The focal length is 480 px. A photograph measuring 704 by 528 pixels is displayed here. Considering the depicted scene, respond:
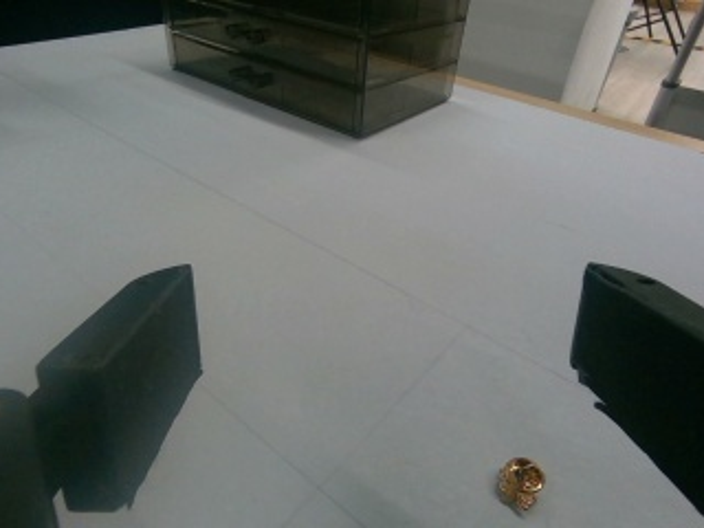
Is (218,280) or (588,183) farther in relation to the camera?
(588,183)

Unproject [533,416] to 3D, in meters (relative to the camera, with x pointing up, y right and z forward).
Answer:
(-0.054, 0.064, 0.169)

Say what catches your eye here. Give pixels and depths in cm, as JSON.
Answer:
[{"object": "small gold trinket", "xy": [520, 482], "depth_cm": 13.9}]

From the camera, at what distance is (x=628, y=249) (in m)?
0.259

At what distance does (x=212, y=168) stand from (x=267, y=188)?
4.3 cm

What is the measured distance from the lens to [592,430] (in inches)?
6.57

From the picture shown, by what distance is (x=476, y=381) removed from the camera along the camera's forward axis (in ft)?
0.592

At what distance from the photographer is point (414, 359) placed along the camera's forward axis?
18.7 cm

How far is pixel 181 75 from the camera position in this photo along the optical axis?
437 mm

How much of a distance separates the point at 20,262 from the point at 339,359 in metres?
0.155

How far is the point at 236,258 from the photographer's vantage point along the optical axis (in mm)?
229

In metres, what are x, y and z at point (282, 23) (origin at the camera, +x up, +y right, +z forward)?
(0.172, -0.050, 0.339)

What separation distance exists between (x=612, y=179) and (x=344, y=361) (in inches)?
9.68

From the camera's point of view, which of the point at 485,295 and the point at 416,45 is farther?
the point at 416,45

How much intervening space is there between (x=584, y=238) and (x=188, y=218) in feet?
0.704

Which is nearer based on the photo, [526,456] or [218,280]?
[526,456]

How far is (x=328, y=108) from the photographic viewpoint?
0.350 m

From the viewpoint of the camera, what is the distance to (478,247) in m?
0.250
